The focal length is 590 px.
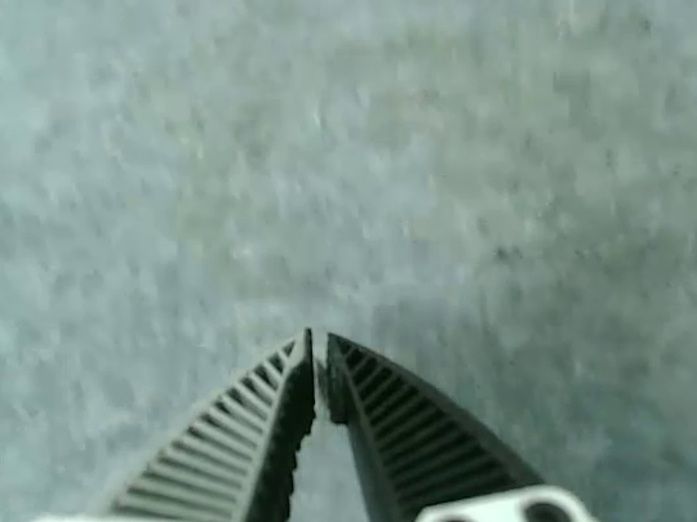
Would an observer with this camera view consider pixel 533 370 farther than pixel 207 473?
Yes

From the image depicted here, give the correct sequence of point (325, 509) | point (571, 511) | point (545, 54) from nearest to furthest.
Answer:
1. point (571, 511)
2. point (325, 509)
3. point (545, 54)

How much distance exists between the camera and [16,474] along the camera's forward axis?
0.172 m

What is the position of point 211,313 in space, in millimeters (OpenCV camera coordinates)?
(-41, 16, 177)

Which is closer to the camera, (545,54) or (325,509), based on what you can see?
(325,509)

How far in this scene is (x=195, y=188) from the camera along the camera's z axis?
187 mm

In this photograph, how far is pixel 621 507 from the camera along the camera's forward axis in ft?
0.499

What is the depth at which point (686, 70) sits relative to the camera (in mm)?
177

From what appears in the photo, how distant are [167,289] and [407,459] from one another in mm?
114

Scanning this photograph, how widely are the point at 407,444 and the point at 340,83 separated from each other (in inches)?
5.12

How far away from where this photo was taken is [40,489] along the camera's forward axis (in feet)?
0.558

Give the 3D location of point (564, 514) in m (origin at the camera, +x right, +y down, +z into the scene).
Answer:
(0.027, 0.031, 0.074)

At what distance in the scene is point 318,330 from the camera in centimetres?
17.2

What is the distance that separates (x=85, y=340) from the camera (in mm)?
179

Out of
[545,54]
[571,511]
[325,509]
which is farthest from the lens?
[545,54]

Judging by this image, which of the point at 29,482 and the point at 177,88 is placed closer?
the point at 29,482

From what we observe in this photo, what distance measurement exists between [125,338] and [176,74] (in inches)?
3.47

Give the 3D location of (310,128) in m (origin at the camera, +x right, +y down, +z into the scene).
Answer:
(-0.012, -0.043, 0.186)

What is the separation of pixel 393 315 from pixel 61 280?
103 millimetres

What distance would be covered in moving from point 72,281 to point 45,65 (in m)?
0.079

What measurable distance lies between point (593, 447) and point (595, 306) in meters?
0.038

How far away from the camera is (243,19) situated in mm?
198

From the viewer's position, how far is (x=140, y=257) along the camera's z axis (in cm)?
18.3
